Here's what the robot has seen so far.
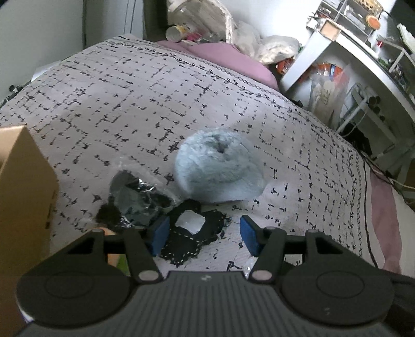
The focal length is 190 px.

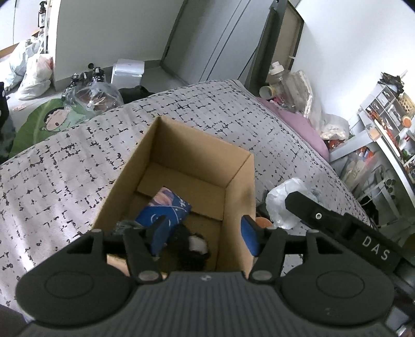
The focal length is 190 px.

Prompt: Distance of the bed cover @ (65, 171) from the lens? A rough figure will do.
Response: ~24 cm

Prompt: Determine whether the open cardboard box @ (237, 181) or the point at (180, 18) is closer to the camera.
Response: the open cardboard box @ (237, 181)

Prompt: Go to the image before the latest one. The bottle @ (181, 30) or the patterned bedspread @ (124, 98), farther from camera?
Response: the bottle

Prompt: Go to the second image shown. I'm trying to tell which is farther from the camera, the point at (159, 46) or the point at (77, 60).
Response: the point at (159, 46)

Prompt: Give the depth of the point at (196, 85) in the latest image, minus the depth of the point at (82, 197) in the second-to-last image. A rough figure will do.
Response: 34 cm

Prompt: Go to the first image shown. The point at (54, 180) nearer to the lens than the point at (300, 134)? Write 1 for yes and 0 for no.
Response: 1

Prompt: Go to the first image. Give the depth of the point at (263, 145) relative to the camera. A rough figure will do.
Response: ~28 cm

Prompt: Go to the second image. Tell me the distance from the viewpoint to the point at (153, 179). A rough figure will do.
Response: ~30 cm

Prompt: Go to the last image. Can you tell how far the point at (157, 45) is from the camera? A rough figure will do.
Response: ~126 cm

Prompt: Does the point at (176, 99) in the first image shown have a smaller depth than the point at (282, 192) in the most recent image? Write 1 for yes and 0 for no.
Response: 0

